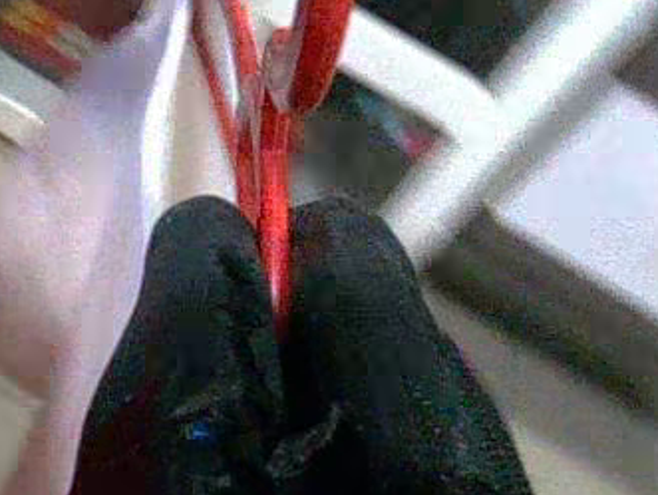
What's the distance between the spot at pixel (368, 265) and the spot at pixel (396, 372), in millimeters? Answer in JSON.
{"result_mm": 14}
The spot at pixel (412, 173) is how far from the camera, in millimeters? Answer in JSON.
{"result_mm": 899}
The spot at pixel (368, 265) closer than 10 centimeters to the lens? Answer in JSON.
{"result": true}
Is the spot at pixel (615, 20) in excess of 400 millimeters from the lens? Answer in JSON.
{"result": true}
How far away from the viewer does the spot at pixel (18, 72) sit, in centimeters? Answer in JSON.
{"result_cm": 101.8}
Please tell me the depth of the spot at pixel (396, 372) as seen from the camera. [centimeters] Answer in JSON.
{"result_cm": 6.6}
